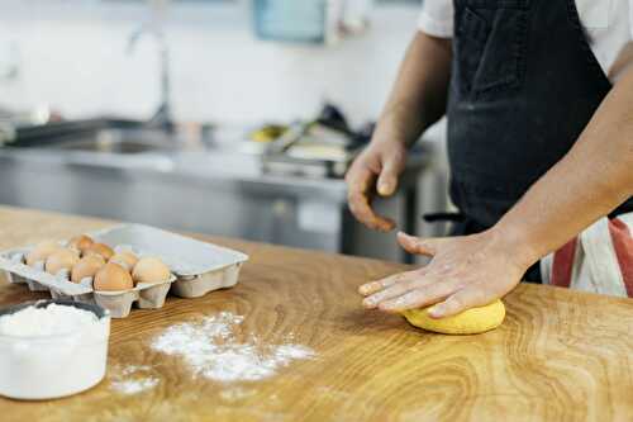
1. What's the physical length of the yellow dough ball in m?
That's around 0.12 m.
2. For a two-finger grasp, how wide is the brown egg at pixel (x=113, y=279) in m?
The brown egg at pixel (x=113, y=279): about 0.05 m.
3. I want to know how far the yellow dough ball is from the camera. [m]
Estimated at 1.66 m.
